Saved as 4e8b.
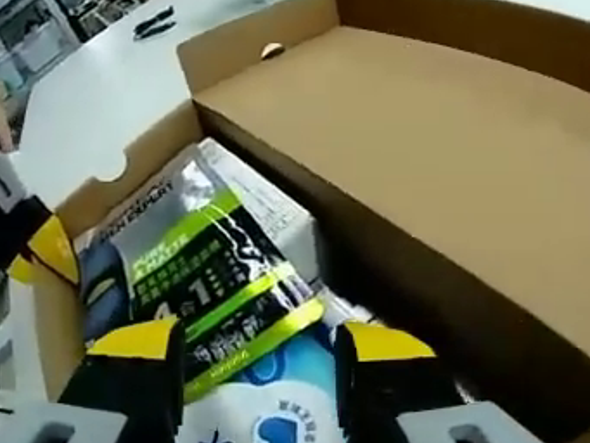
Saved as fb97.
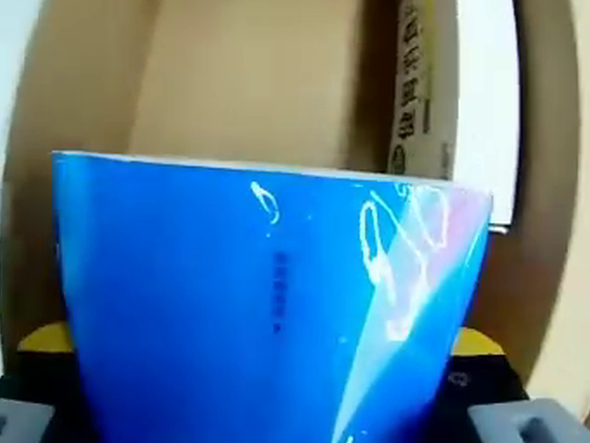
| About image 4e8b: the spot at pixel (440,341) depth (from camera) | 14.9 cm. |
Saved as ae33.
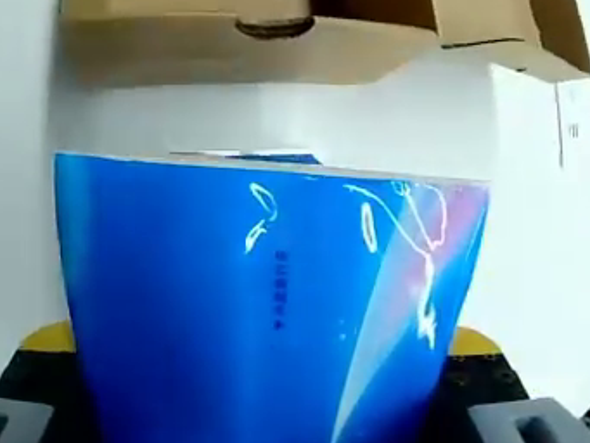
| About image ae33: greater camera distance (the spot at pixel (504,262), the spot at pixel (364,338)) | The spot at pixel (504,262). |
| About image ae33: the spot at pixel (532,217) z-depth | 30.0 cm. |
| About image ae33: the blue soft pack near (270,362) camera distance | 6.6 cm. |
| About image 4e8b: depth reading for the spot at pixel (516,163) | 12.4 cm. |
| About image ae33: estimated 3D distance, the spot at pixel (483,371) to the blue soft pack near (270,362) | 5.5 cm. |
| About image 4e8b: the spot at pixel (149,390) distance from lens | 7.0 cm. |
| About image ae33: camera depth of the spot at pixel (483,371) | 7.8 cm. |
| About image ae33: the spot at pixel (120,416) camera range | 6.5 cm. |
